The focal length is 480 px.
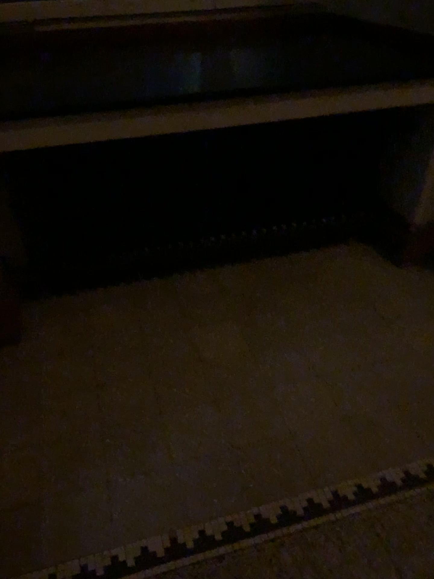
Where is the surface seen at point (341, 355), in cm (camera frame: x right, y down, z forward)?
(49, 28, 187)

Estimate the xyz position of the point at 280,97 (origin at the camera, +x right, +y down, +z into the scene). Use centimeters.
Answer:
(24, -69, 177)

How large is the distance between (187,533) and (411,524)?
630 millimetres

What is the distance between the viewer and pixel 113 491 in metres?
1.44

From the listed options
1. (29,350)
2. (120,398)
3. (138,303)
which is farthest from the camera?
(138,303)

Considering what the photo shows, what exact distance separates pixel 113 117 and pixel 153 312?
0.85 meters

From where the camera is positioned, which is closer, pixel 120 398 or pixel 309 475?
pixel 309 475

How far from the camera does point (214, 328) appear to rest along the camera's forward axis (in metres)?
2.02

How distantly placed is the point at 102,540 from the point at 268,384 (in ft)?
2.49

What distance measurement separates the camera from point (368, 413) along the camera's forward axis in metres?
1.65

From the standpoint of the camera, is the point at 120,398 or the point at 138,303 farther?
the point at 138,303

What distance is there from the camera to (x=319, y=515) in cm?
137

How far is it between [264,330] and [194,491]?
757mm

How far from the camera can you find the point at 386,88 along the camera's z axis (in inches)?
71.8

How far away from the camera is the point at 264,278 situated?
7.55ft

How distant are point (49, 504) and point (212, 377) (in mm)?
682

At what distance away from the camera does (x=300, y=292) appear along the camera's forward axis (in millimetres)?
2209

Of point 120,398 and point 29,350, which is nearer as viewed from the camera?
point 120,398

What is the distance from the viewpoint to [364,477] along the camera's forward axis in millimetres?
1464

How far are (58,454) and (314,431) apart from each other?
84 cm

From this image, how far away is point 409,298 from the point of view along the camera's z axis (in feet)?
7.13

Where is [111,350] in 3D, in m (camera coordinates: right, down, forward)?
(-0.42, 0.27, 1.91)

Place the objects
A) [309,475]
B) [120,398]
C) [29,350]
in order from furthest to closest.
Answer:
[29,350]
[120,398]
[309,475]
